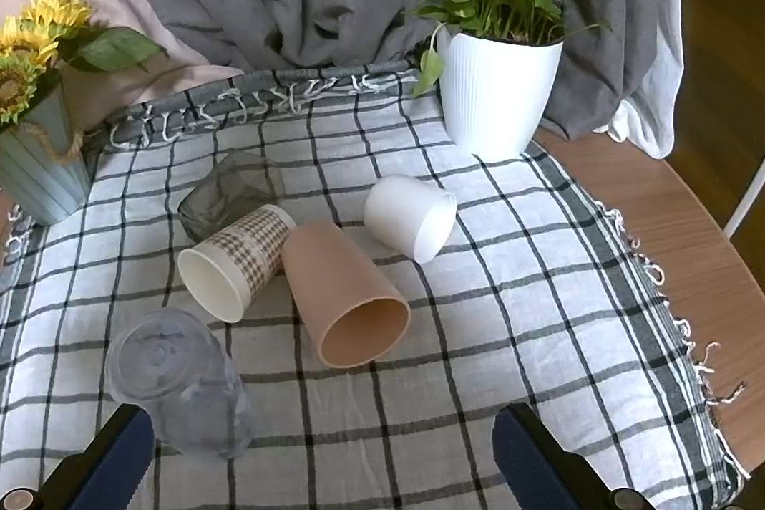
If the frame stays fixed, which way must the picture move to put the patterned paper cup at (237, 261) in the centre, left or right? right
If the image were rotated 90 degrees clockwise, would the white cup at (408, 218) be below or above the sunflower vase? below
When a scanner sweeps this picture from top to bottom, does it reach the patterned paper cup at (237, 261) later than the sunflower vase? yes
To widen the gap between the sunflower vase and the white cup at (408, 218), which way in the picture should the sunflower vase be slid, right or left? left
